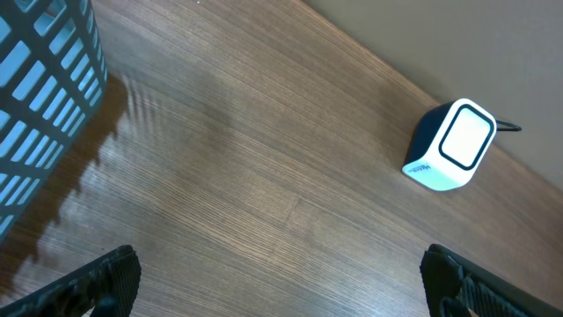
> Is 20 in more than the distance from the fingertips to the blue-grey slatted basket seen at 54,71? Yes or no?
Yes.
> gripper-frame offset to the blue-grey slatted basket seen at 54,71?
Left by 6.4 in / up by 1.6 in / forward by 5.4 in.
